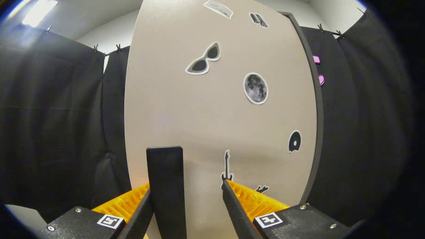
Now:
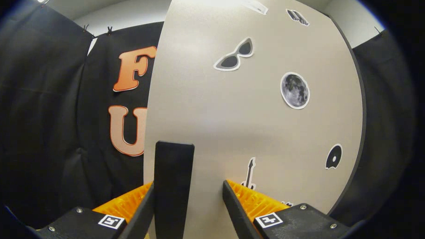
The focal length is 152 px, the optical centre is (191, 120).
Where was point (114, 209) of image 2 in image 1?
on the gripper
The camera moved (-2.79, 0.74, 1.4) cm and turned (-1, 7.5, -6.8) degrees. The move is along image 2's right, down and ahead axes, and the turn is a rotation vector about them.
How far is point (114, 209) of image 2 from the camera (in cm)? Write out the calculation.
Match in image 1: it moves with the camera, so can't triangulate
Depth by eye ~ 8.1 cm
